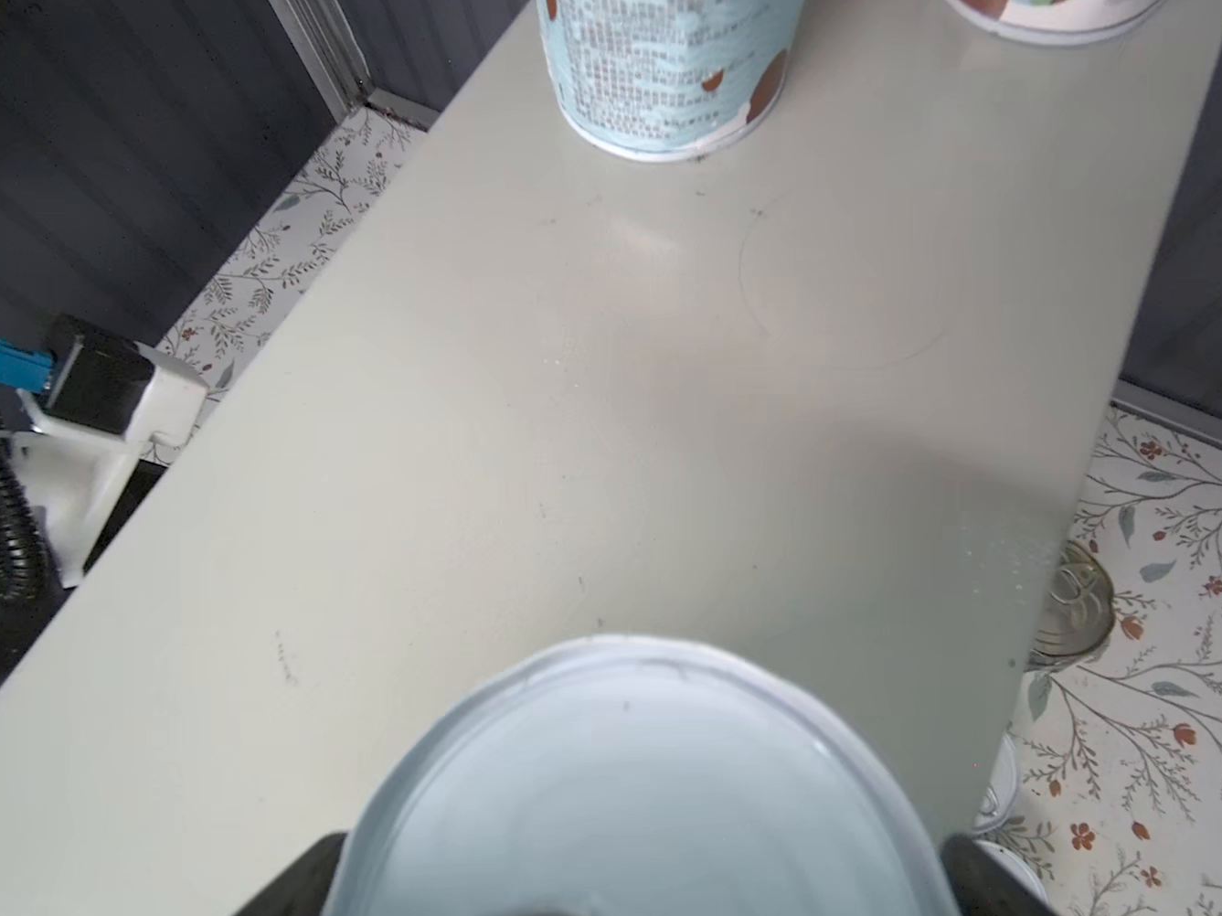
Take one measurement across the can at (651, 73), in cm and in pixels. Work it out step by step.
Actual size ≈ 6.9 cm
Edge pixels: (549, 73), (785, 73)
Size in the image = 785 - 549 = 236 px
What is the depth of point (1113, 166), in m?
0.17
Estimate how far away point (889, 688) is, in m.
0.14
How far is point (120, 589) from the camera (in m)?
0.15
